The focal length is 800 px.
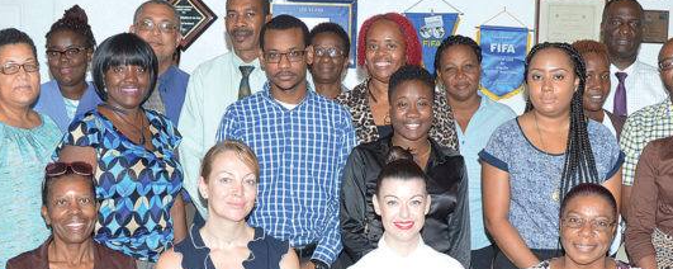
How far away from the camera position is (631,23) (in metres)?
4.65

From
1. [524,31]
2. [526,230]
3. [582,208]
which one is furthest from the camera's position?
[524,31]

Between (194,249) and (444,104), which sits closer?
(194,249)

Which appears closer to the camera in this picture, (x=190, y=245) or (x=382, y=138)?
(x=190, y=245)

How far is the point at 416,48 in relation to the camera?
395 cm

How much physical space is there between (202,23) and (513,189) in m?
3.09

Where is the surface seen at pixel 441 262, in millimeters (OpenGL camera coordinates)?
(363, -441, -2741)

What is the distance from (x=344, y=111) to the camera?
3.29 metres

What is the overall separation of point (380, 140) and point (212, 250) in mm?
862

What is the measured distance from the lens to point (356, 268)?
2759mm

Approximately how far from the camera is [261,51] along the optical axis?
11.0 feet

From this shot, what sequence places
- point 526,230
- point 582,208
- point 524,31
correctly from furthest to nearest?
point 524,31 > point 526,230 > point 582,208

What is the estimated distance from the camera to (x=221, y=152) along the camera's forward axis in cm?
263

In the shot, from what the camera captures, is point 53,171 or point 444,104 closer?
point 53,171

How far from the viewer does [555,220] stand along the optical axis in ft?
10.1

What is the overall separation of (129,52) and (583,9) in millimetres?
3675

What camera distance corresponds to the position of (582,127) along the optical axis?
314 cm

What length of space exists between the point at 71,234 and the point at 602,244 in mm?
1755

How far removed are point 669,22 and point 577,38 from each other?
679 millimetres

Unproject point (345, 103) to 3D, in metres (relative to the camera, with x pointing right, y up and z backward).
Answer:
(0.04, 0.13, -3.51)

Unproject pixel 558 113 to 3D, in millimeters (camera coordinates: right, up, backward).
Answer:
(869, 80, -3158)

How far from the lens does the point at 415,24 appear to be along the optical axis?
563cm

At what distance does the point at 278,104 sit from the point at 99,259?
95cm
